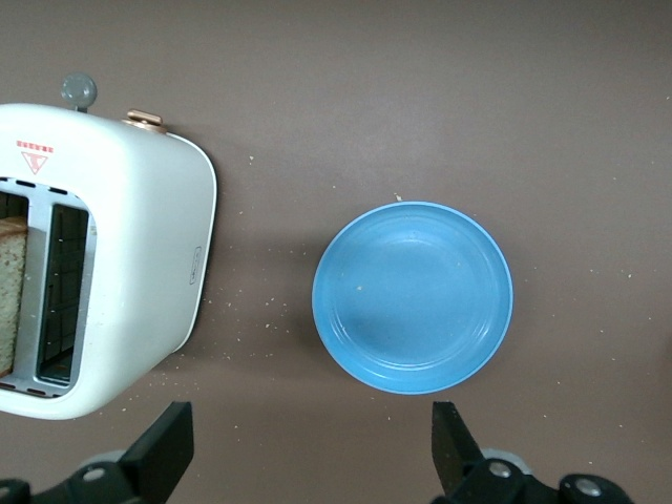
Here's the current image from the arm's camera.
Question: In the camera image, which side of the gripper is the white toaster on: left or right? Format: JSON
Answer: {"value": "left"}

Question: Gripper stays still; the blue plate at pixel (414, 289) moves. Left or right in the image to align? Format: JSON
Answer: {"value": "left"}

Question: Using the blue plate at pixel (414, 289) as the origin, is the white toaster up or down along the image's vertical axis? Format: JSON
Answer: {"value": "up"}

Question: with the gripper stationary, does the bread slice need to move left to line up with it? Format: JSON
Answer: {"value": false}

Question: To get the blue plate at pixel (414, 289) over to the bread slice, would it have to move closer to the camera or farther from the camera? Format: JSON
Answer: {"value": "closer"}

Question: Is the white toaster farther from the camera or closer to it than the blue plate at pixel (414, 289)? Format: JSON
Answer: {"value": "closer"}

